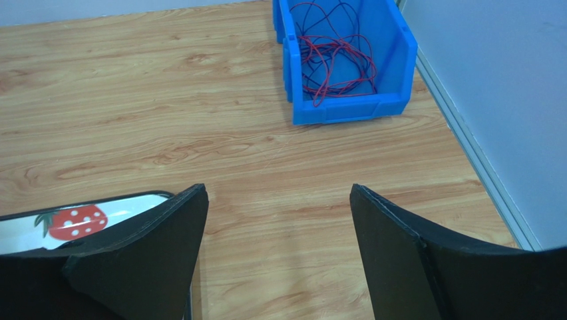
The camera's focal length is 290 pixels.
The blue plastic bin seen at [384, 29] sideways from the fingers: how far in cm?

14.6 cm to the right or so.

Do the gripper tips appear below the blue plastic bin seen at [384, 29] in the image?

Yes.

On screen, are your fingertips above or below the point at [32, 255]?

The fingertips appear above the point at [32, 255] in the picture.

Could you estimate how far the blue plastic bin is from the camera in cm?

Depth: 39.5 cm.

